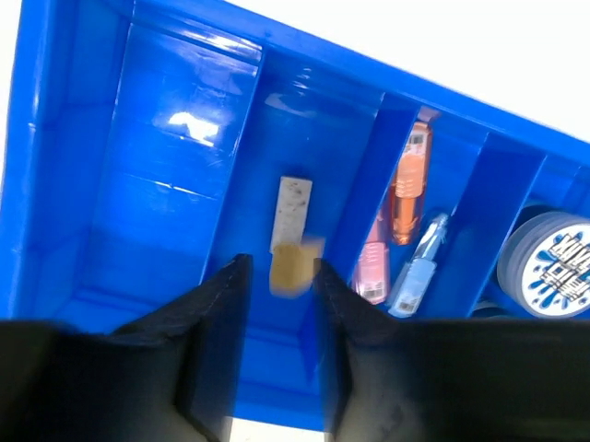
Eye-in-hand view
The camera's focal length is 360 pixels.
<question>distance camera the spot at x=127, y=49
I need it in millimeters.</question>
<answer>About 211 mm.</answer>
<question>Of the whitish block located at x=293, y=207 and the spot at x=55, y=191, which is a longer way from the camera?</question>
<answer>The whitish block located at x=293, y=207.</answer>
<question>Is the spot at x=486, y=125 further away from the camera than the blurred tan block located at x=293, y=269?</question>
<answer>No.</answer>
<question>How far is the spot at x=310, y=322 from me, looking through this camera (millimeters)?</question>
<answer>About 264 mm.</answer>
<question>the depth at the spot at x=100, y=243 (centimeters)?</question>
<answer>About 24.5 cm.</answer>
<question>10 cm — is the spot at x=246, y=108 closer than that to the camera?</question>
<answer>No.</answer>
